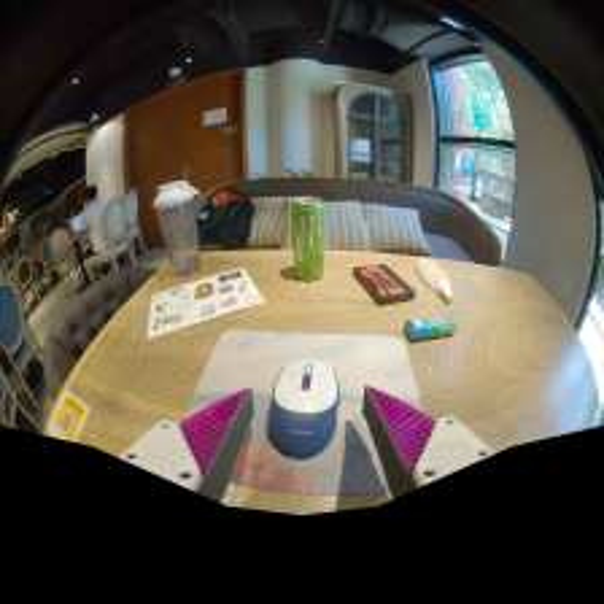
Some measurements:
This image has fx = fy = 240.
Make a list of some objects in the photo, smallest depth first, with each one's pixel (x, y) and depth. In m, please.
- white and blue computer mouse: [303, 413]; 0.185 m
- mouse pad: [238, 359]; 0.293 m
- green beverage can: [308, 214]; 0.387 m
- clear plastic tumbler: [173, 203]; 0.399 m
- sticker sheet: [211, 297]; 0.418 m
- black and red cassette tape: [378, 281]; 0.423 m
- striped pillow: [392, 230]; 1.134 m
- striped pillow: [346, 230]; 1.154 m
- black backpack: [227, 225]; 1.198 m
- striped pillow: [268, 227]; 1.257 m
- white chair: [111, 219]; 1.775 m
- white chair: [130, 206]; 2.237 m

